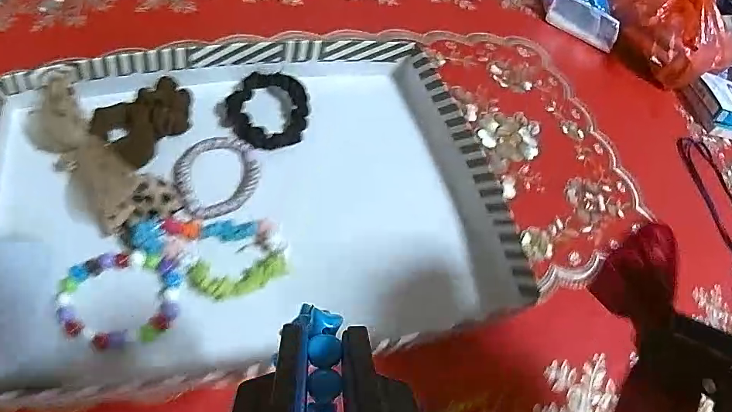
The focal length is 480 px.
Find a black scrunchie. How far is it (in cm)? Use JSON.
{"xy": [234, 108], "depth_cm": 32.3}
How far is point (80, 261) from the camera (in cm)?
25.8
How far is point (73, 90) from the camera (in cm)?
28.2
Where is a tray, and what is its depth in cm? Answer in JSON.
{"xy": [388, 206], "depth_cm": 31.8}
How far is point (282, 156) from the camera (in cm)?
32.2
